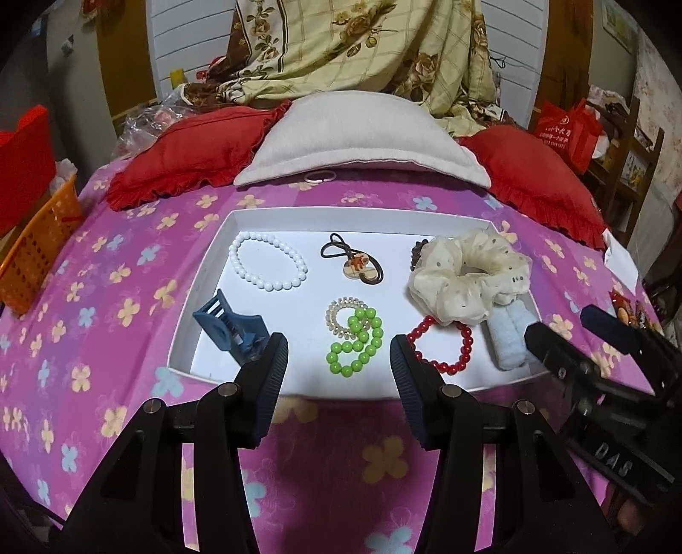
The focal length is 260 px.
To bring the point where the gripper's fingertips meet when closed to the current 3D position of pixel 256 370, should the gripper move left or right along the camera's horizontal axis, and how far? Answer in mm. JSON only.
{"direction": "left", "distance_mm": 31}

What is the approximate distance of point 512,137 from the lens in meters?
0.429

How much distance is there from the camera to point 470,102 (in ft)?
2.487

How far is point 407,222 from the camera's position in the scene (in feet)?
1.026

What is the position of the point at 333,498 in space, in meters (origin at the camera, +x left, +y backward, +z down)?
(0.003, -0.143, 0.161)

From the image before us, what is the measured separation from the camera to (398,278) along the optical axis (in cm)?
27.6

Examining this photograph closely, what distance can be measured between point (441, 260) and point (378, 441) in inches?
6.67

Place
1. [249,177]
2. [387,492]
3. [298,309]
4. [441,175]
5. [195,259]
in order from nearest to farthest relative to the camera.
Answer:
[387,492]
[298,309]
[195,259]
[249,177]
[441,175]

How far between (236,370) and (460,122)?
1.039 metres

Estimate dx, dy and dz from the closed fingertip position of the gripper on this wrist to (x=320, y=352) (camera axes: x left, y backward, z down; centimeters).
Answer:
(1.5, -9.1, 2.9)

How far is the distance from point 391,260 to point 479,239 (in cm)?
10.2

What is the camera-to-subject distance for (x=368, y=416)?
18.7cm

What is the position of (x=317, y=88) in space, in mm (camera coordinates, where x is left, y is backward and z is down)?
(63, -662, -597)

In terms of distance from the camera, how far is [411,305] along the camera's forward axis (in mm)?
254

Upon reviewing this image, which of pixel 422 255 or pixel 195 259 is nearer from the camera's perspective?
pixel 422 255

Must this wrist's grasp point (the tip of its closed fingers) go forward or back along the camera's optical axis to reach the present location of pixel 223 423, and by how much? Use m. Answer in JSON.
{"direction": "back", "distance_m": 0.067}

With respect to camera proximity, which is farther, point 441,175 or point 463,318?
point 441,175

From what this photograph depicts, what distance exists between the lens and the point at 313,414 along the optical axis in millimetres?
187

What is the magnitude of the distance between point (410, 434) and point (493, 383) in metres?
0.092

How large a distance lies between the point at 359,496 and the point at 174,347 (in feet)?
0.622

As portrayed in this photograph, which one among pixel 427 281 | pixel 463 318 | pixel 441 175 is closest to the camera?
pixel 463 318

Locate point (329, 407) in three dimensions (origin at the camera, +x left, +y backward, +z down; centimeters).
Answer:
(0.6, -19.2, 10.2)

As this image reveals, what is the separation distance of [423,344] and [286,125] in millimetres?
397

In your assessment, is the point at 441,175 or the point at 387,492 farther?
the point at 441,175

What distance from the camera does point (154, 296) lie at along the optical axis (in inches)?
10.15

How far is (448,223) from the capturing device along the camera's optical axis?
0.310 meters

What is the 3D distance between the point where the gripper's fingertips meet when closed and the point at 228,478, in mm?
90
